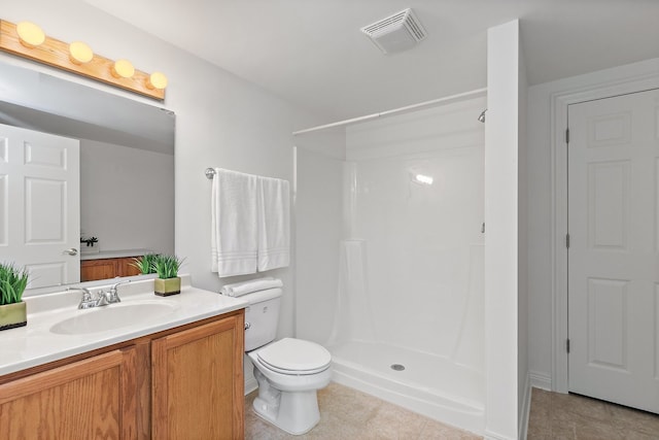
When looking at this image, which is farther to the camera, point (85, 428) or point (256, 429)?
point (256, 429)

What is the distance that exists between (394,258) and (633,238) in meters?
1.65

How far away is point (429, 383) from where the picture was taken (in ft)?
7.39

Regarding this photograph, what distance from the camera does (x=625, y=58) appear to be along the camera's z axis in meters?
1.97

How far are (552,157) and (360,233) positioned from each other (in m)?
1.66

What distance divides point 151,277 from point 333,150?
1951 millimetres

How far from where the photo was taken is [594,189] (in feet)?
7.19

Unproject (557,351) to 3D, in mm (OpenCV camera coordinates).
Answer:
(1651, 954, 2307)

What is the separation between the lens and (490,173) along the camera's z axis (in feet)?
5.36

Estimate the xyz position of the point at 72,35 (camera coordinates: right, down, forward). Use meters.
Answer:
(-1.15, -0.83, 1.43)

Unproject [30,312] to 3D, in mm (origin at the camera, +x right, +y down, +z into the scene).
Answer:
(-1220, 378, 1300)

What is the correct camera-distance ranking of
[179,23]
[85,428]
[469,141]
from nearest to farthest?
[85,428] < [179,23] < [469,141]

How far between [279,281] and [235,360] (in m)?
0.77

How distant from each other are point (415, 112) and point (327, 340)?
2.18 metres

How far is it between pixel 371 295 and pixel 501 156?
6.09 ft

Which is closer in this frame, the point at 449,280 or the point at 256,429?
the point at 256,429

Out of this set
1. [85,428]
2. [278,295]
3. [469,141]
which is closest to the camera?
[85,428]

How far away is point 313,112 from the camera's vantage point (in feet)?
9.27

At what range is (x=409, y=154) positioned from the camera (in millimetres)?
2861

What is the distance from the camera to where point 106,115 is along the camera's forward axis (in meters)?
1.57

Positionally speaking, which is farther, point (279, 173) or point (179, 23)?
point (279, 173)

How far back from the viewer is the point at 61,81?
1417 millimetres

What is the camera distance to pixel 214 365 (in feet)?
4.55
